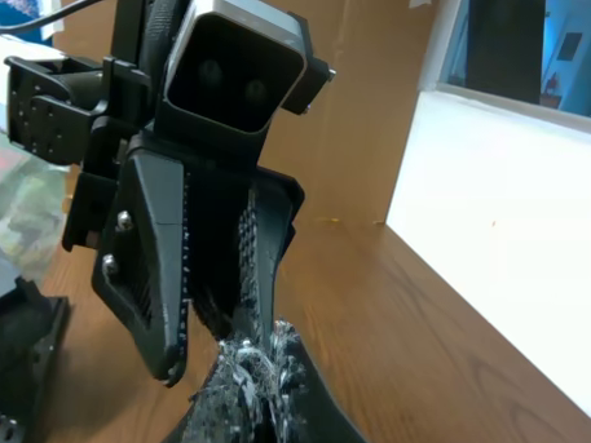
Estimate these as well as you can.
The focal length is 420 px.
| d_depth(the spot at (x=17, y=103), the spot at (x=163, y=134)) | 66 millimeters |
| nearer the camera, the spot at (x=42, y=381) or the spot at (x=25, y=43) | The spot at (x=25, y=43) |
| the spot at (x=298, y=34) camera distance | 156 millimeters |
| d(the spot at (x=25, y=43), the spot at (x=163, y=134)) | 194 millimeters |
